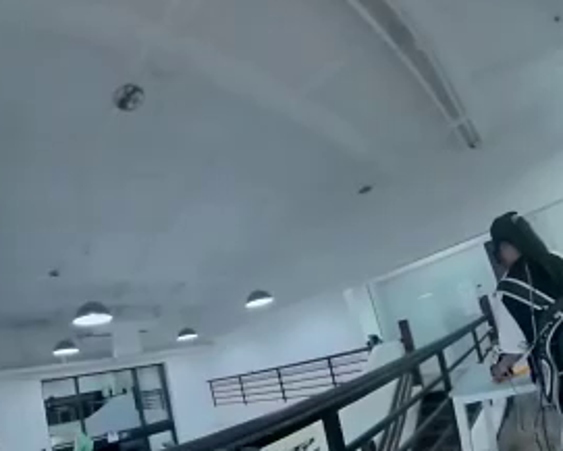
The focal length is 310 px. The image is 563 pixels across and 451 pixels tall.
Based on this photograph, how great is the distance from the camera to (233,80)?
2681mm

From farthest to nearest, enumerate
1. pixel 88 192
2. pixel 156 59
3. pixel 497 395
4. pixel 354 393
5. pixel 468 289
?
pixel 468 289
pixel 88 192
pixel 156 59
pixel 497 395
pixel 354 393

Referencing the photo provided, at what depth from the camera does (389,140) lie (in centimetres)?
416.8

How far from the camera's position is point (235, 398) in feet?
19.59

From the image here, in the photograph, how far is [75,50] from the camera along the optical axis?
189.7 cm

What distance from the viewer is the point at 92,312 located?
3.25 m

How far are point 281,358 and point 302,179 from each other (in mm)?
3690

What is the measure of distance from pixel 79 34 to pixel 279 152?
7.886 ft

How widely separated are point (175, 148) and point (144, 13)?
4.712 feet

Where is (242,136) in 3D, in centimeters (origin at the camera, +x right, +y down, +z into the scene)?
(-40.1, -95.1, 334.1)

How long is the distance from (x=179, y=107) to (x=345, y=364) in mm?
5092

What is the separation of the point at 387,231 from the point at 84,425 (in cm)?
715.9

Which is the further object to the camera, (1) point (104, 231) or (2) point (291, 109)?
(1) point (104, 231)

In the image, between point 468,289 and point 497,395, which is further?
point 468,289

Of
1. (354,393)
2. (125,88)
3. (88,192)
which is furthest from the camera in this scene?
(88,192)

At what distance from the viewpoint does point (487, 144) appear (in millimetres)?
4415

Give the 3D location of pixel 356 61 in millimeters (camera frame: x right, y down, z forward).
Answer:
(700, -1523, 2865)

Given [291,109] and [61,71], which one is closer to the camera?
[61,71]

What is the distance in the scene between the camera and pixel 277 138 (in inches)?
139.25

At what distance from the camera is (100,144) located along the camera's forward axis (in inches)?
106.74

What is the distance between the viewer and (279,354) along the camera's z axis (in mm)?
6072

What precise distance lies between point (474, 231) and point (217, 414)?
6.10 m

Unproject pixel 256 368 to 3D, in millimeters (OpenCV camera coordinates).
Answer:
(-486, 3020, 6161)
